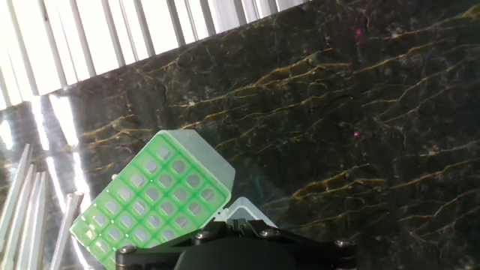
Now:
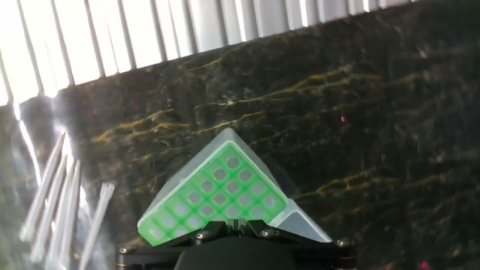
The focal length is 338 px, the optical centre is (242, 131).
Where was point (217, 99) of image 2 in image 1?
[177, 101]
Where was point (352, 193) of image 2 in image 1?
[334, 196]
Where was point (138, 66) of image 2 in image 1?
[97, 73]
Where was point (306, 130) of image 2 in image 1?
[273, 128]
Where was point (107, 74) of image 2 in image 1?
[69, 83]
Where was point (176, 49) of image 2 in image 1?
[133, 54]
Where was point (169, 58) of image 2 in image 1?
[126, 63]
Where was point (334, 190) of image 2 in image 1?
[312, 194]
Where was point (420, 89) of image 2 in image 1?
[397, 74]
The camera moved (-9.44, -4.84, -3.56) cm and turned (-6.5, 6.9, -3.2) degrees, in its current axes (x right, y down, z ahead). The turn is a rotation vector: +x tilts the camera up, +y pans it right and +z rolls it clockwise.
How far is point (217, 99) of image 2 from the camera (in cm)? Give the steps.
Same point in image 1: (177, 101)
Lens distortion: small
With the camera's turn undone = (177, 101) rotated by (6.5, -6.9, 3.2) degrees = (135, 55)
Shift in x = 135 − 217 = -82 px
Pixels from centre = 135 − 242 = -107 px
Depth = (focal length × move right − pixels from centre × move ahead) / shift = (338 × (-9.44) − (-107) × (-3.56)) / (-82) = (-3190.72 − 380.92) / (-82) = -3571.64 / (-82) = 43.6 cm
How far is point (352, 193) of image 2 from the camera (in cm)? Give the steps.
Same point in image 1: (334, 196)
Lens distortion: small
With the camera's turn undone = (334, 196) rotated by (6.5, -6.9, 3.2) degrees = (288, 160)
Shift in x = 288 − 352 = -64 px
Pixels from centre = 288 − 242 = 46 px
Depth = (focal length × move right − pixels from centre × move ahead) / shift = (338 × (-9.44) − 46 × (-3.56)) / (-64) = (-3190.72 − (-163.76)) / (-64) = -3026.96 / (-64) = 47.3 cm
